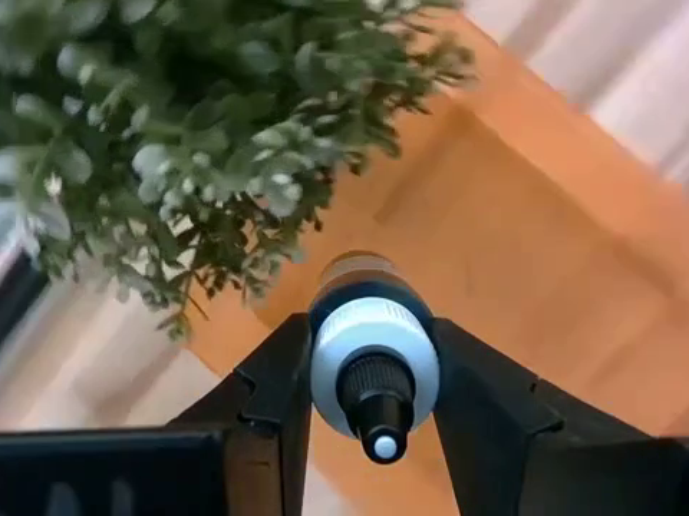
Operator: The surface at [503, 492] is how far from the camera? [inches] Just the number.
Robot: 3
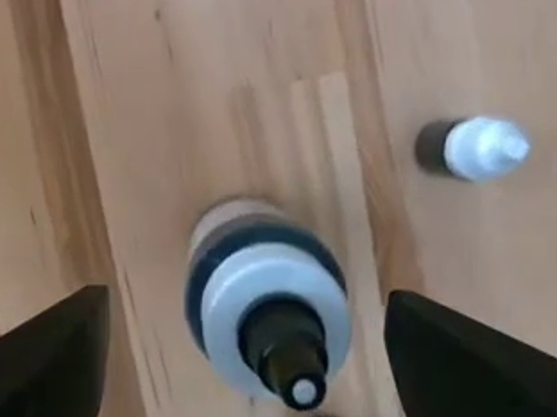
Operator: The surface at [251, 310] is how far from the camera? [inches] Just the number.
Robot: 4
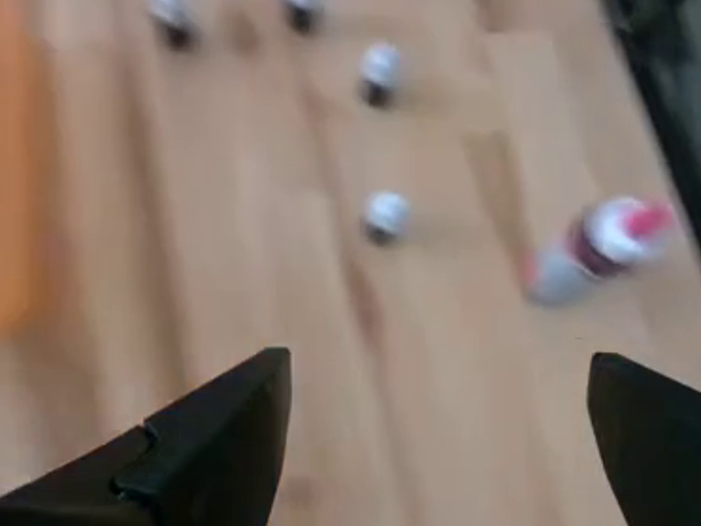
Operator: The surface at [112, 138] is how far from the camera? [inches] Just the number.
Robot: 14
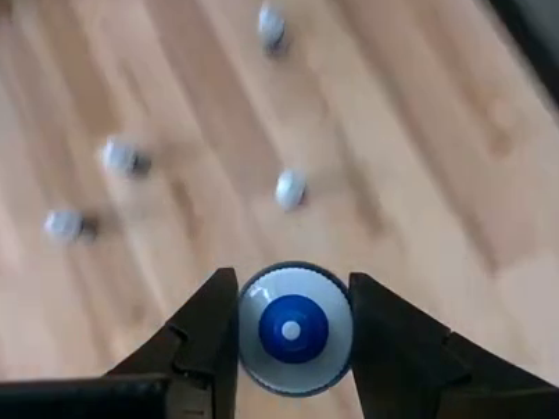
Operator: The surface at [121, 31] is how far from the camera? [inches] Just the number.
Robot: 15
